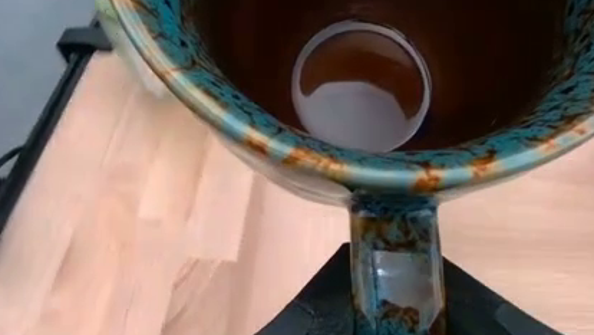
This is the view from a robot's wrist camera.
hey which is further back, pixel <360, 114> or pixel <9, 88> pixel <9, 88>
Give me the depth of pixel <421, 62>. Measure in mm. 150 mm
How much distance separates the camera from pixel <79, 28> in mm? 546 mm
Which of pixel <261, 190> and pixel <360, 206> is at the greater distance from the camera? pixel <261, 190>
If I'm looking through this camera, how far away is pixel <170, 168> in mm? 437 mm
How far off is pixel <9, 88> from pixel <360, 114> in mm? 471 mm
